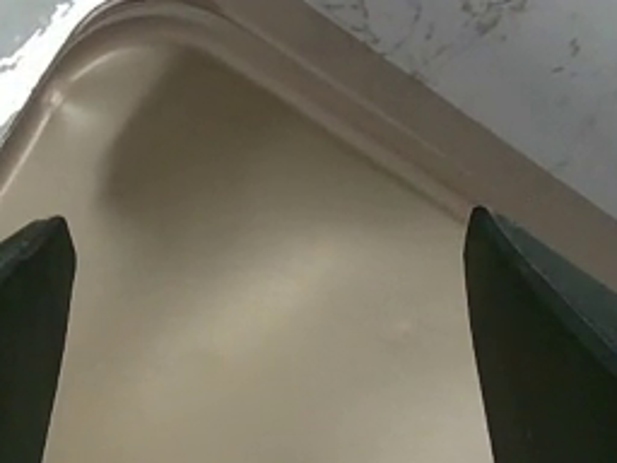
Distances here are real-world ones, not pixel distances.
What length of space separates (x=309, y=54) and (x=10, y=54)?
0.08 metres

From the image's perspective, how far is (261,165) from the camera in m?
0.16

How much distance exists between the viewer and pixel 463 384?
6.92 inches

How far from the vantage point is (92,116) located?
15.5cm

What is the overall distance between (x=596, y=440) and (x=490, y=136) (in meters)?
0.14

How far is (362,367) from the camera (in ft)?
0.57

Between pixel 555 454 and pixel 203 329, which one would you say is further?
pixel 203 329

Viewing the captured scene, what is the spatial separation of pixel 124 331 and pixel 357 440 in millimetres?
48

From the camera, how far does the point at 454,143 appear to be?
0.21 m

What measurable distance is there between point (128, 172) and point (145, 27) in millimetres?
25

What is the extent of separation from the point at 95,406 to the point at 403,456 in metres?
0.06

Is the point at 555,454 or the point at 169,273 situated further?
the point at 169,273

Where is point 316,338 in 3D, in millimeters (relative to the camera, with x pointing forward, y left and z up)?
(173, -1, -19)

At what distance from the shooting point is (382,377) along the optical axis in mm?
176

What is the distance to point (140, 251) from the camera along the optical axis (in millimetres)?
165

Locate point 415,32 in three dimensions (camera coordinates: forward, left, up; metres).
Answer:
(0.224, -0.026, 0.048)

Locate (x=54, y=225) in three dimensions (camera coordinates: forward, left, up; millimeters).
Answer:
(141, 38, 1)

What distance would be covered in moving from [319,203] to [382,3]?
0.08 metres

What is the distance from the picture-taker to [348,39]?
0.22 meters

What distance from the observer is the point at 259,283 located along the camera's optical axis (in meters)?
0.17
